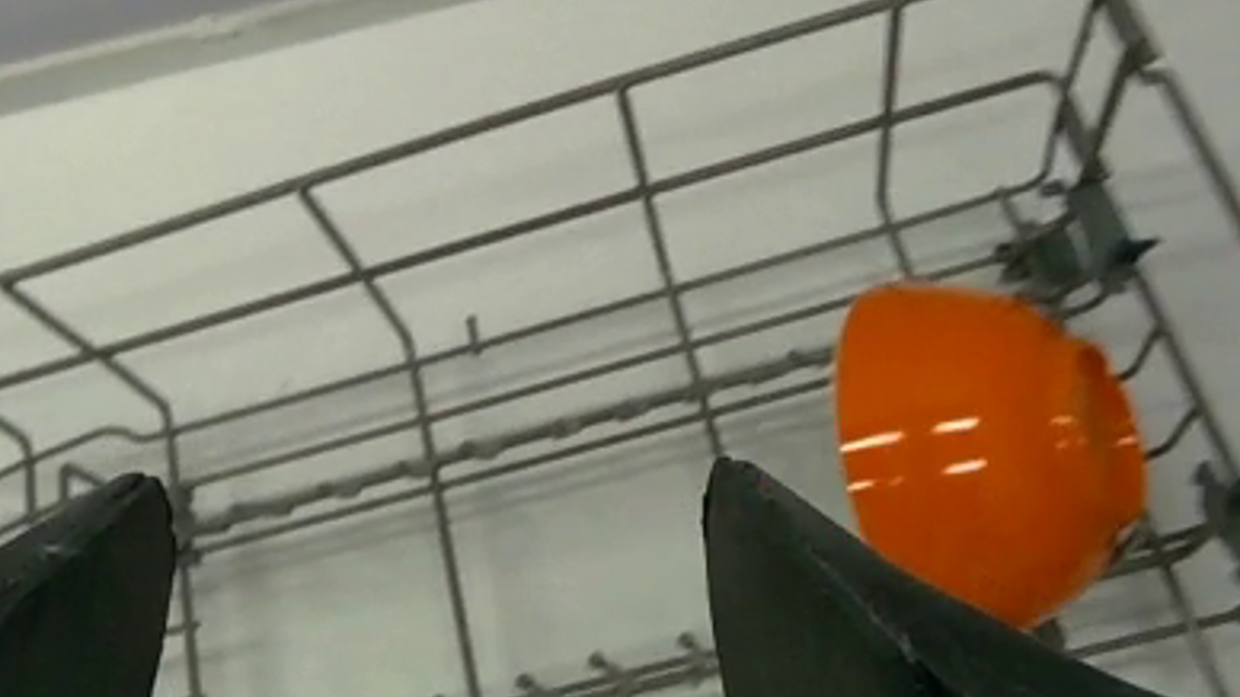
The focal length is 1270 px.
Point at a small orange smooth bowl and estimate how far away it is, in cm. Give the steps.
Location: (989, 446)
Endpoints: (836, 354), (1126, 535)
Span in pixels = √((1126 - 836)² + (535 - 354)²) = 342 px
Real span ≈ 9.2 cm
Distance from the camera = focal length × real span / span in pixels = 1270 × 9.2 / 342 = 34.2 cm
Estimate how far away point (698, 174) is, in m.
0.462
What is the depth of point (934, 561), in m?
0.339
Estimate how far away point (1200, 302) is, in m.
0.475
